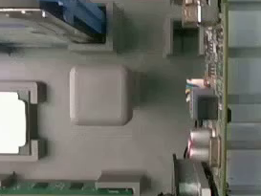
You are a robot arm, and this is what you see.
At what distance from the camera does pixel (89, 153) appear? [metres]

0.250

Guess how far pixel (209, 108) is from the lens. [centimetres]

13.8

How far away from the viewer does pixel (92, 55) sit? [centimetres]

24.6

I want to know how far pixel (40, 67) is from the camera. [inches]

9.8

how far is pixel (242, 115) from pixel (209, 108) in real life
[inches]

4.6

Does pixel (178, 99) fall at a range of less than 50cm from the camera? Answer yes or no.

Yes

